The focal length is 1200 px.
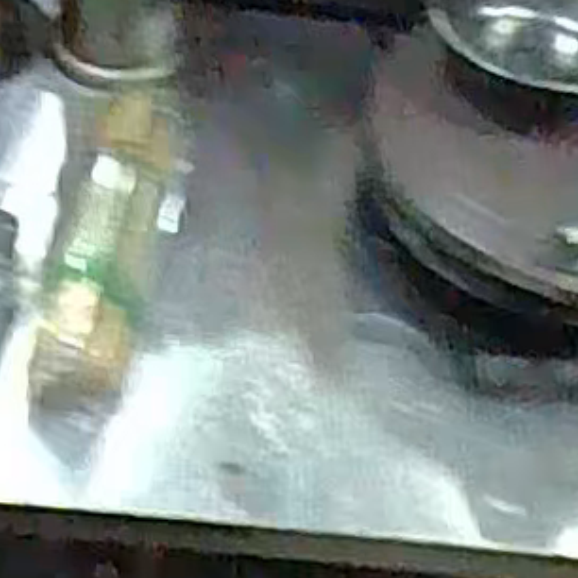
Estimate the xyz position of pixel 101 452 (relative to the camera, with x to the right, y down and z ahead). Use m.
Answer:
(-0.112, 0.097, 0.724)

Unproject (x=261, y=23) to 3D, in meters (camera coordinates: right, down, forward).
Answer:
(-0.022, -0.209, 0.938)

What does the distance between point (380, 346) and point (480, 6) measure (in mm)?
259

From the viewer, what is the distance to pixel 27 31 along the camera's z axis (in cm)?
92.4

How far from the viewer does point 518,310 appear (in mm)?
779

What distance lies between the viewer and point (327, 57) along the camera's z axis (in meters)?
0.916

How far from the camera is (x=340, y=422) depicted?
748 mm

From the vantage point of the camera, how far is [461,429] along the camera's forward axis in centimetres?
75.9

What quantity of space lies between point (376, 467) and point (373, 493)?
0.019 m

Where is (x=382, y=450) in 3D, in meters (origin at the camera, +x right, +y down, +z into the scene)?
(0.057, 0.098, 0.740)

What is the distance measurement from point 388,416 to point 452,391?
0.163ft

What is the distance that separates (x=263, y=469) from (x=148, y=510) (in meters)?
0.072

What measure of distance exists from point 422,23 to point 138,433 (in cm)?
35.5

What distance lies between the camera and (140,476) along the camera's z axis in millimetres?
715

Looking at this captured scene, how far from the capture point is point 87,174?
842 millimetres

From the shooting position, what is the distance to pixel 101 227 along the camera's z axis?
2.748 feet

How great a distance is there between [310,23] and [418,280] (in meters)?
0.249

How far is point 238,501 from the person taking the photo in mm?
715
